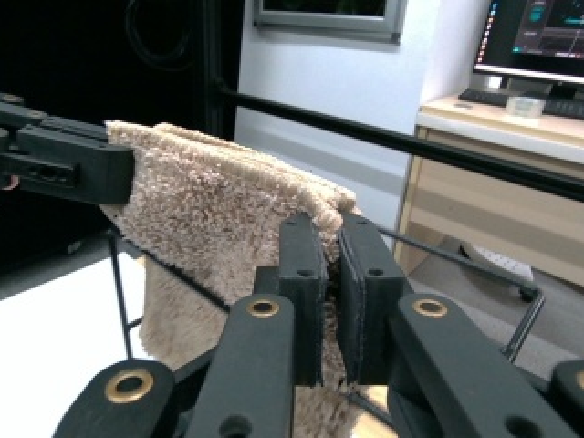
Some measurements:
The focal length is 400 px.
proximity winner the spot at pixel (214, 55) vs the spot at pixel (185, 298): the spot at pixel (185, 298)
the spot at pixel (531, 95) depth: 1.45 meters
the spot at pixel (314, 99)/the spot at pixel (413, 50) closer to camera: the spot at pixel (413, 50)
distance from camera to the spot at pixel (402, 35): 1.21 meters
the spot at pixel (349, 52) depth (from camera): 1.34 meters
